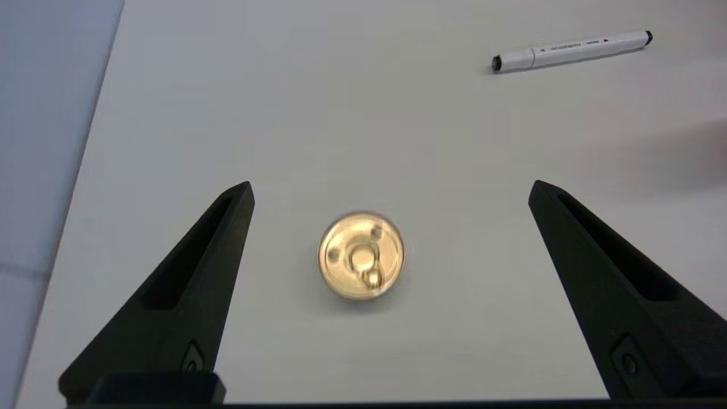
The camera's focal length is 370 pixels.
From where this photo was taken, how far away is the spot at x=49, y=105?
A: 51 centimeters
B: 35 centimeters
B
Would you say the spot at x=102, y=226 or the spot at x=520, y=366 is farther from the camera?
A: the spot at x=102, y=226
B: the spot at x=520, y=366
A
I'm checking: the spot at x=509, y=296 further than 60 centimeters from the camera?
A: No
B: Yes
A
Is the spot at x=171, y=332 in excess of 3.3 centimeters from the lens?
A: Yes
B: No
A
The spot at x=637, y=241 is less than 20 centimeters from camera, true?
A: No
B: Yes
A
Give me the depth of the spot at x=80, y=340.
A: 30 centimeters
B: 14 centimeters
A
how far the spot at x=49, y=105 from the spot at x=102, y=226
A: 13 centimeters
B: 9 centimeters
A
